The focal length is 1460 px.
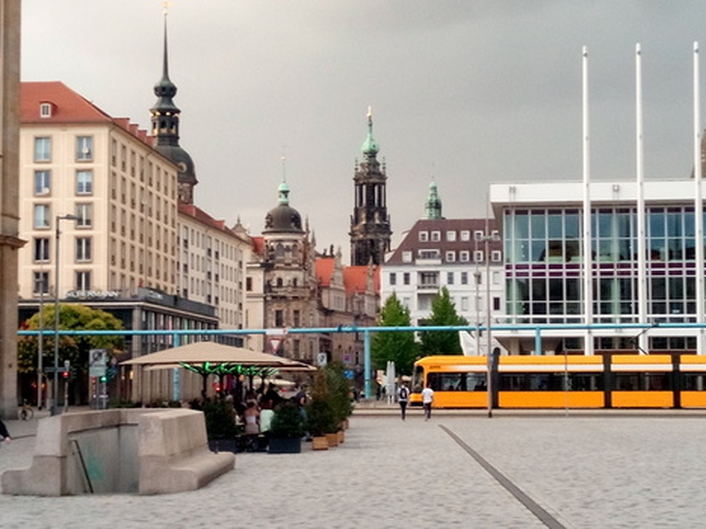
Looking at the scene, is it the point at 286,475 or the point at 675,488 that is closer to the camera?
the point at 675,488

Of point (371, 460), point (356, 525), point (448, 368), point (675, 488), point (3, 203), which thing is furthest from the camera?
point (448, 368)

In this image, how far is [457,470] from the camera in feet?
85.9

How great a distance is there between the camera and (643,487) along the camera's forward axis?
855 inches

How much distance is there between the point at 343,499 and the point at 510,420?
38020 millimetres

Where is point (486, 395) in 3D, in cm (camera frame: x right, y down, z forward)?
(648, 637, 7105)

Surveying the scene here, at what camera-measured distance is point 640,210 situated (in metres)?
75.7

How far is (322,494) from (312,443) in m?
15.5

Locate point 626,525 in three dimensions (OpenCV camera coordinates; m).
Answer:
(3.06, 2.91, 16.26)

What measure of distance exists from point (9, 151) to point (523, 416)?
81.1 ft

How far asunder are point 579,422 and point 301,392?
10794 mm

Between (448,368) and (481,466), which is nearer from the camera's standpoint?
(481,466)

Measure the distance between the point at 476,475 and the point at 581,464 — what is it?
347cm

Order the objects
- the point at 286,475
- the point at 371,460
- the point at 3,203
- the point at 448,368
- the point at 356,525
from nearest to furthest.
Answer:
the point at 356,525 → the point at 286,475 → the point at 371,460 → the point at 3,203 → the point at 448,368

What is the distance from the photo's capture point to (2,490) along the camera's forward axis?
854 inches

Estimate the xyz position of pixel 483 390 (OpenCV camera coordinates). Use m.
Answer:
(6.36, 6.17, 71.30)

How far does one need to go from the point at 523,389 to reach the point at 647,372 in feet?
19.6

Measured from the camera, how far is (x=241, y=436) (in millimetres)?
33786

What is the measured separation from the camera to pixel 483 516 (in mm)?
17419

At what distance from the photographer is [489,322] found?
223ft

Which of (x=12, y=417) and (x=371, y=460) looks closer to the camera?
(x=371, y=460)

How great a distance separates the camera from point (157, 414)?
22.8m

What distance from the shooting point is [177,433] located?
22.9m
